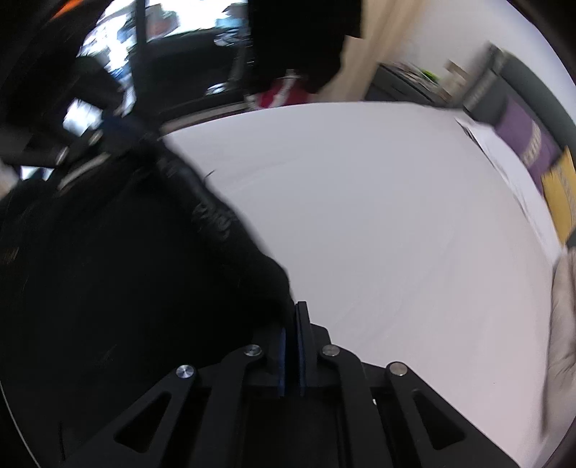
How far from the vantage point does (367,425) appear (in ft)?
0.14

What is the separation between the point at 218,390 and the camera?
56 millimetres

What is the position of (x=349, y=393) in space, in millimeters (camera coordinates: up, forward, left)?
(-44, 56, -17)

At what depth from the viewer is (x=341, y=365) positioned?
0.07 m

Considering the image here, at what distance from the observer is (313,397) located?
66 millimetres

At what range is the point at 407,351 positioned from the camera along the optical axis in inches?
7.02

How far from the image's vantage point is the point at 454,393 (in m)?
0.16

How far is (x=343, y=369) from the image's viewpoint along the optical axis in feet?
0.23

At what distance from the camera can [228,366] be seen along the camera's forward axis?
0.07 meters

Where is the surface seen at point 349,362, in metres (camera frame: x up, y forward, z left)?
(-0.041, 0.071, -0.021)

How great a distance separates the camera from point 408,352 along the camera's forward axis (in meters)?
0.18

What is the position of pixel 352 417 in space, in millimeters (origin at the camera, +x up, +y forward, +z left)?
(-46, 47, -16)
